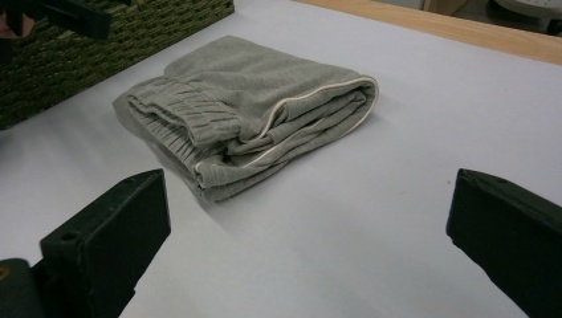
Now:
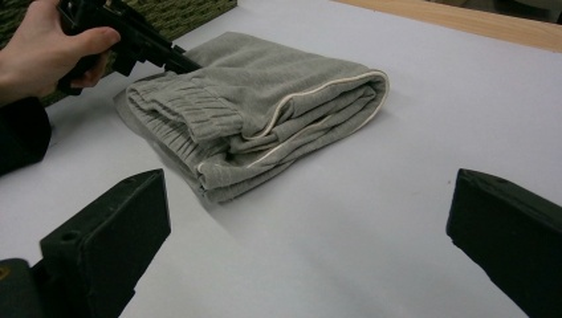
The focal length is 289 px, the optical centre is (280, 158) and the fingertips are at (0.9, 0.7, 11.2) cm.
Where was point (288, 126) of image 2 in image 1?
[282, 129]
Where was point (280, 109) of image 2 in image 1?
[275, 113]
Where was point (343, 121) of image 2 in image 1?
[335, 124]
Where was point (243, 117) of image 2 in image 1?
[240, 121]
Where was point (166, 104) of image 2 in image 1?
[166, 107]
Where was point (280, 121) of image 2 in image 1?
[275, 124]
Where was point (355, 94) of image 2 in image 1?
[346, 99]
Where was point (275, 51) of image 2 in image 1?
[270, 56]
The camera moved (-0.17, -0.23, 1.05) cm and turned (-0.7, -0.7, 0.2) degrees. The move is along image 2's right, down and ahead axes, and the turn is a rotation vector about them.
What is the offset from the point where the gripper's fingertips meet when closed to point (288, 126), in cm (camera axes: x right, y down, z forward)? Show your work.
Same point in image 1: (282, 129)
Lens distortion: small
With the camera's turn undone = (282, 129) rotated by (0.7, 0.7, -0.2) degrees = (285, 125)
Parallax in x = 285 - 288 = -3 px, too small to triangulate
Estimated depth ≈ 23.1 cm
Right of the camera = (x - centre x) × depth / focal length = (288 - 280) × 23.1 / 289 = 0.6 cm
Down from the camera = (y - centre y) × depth / focal length = (126 - 158) × 23.1 / 289 = -2.6 cm
Offset = (right, down, depth) - fingertips = (0.6, -2.6, 23.1) - (0.9, 0.7, 11.2) = (-0.3, -3.3, 11.9) cm
If I closed now, would that point be between the fingertips? no
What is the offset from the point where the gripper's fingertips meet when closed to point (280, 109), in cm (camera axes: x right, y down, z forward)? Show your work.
Same point in image 1: (275, 113)
Lens distortion: small
With the camera's turn undone = (275, 113) rotated by (0.7, 0.7, -0.2) degrees = (278, 109)
Parallax in x = 278 - 280 = -2 px, too small to triangulate
Estimated depth ≈ 23.1 cm
Right of the camera = (x - centre x) × depth / focal length = (280 - 280) × 23.1 / 289 = 0.0 cm
Down from the camera = (y - centre y) × depth / focal length = (109 - 158) × 23.1 / 289 = -3.9 cm
Offset = (right, down, depth) - fingertips = (0.0, -3.9, 23.1) - (0.9, 0.7, 11.2) = (-0.9, -4.6, 11.9) cm
If I closed now, would that point be between the fingertips? no
